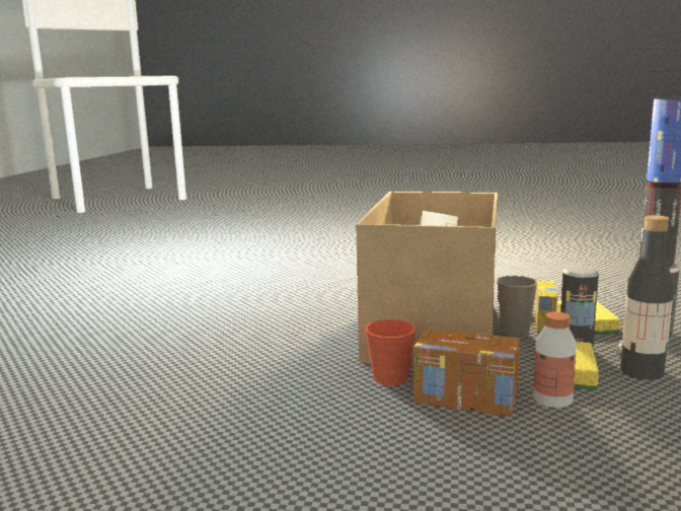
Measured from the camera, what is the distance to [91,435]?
834 millimetres

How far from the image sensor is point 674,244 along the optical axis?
104.2 centimetres

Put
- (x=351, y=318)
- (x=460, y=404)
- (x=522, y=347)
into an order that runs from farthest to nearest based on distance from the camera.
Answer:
(x=351, y=318)
(x=522, y=347)
(x=460, y=404)

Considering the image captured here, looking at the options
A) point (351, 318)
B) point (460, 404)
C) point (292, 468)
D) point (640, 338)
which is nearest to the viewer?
point (292, 468)

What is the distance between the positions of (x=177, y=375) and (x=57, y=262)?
2.764 feet

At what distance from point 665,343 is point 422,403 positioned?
0.362 metres

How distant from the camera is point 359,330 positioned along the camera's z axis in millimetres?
1012

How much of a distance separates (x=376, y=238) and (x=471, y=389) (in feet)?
0.845

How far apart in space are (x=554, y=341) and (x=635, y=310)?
6.35 inches

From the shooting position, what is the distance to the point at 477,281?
3.112 feet

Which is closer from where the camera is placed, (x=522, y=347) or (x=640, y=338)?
(x=640, y=338)

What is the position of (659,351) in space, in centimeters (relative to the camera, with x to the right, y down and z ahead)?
(45.2, 13.6, 92.8)

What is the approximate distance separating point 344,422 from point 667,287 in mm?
482

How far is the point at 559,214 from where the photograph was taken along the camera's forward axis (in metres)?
2.087

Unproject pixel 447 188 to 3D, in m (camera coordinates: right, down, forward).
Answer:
(0.433, -0.272, 2.654)

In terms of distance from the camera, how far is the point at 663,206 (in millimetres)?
1024

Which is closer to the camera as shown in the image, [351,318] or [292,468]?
[292,468]

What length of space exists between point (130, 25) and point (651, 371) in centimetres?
244.2

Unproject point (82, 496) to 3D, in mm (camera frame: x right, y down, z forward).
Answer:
(-277, 258, 710)

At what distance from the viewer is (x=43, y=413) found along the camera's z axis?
0.896 meters

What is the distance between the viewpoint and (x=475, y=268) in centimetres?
94.4

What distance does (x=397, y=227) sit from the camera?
95.7 cm

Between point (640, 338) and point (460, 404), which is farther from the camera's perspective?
point (640, 338)
